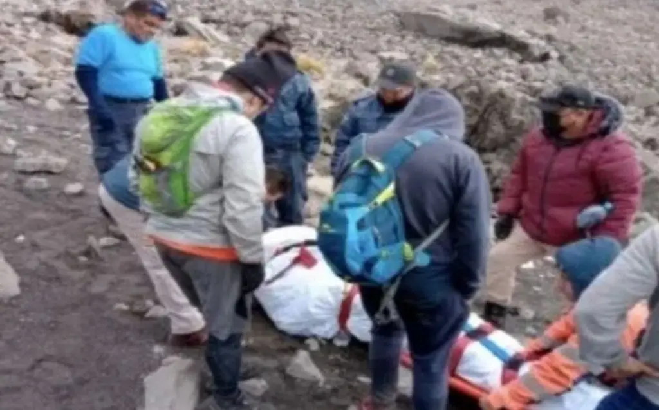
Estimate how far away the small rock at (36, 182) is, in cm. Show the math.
Endpoints: (22, 184), (49, 184)
Actual size ≈ 20.2 cm
Size in pixels = 49 - 22 = 27 px
Focal length ≈ 1110 px
Distance = focal length × actual size / size in pixels = 1110 × 20.2 / 27 = 830.4 cm
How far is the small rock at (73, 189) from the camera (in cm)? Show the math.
Endpoints: (63, 189), (84, 188)
Actual size ≈ 15.9 cm
Size in pixels = √((84 - 63)² + (189 - 188)²) = 21 px
Distance = focal length × actual size / size in pixels = 1110 × 15.9 / 21 = 840.4 cm
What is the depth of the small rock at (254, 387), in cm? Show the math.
Endpoints: (239, 387), (269, 387)
Actual size ≈ 15.0 cm
Size in pixels = 269 - 239 = 30 px
Distance = focal length × actual size / size in pixels = 1110 × 15.0 / 30 = 555.0 cm
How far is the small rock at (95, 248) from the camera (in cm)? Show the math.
Endpoints: (89, 235), (99, 259)
Actual size ≈ 16.6 cm
Size in pixels = √((99 - 89)² + (259 - 235)²) = 26 px
Distance = focal length × actual size / size in pixels = 1110 × 16.6 / 26 = 708.7 cm
